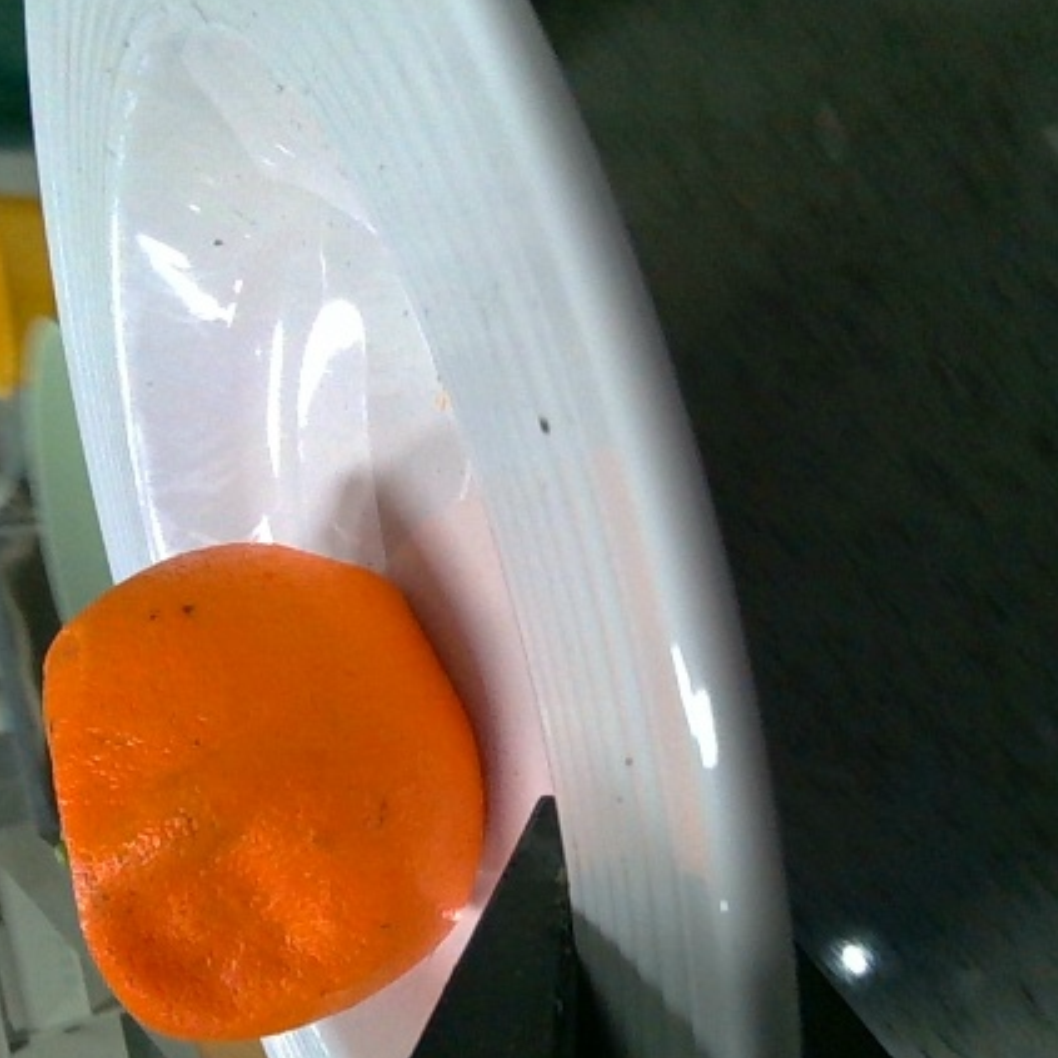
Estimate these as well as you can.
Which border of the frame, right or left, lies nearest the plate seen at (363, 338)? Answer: left
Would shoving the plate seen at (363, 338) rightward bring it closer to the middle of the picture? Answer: yes
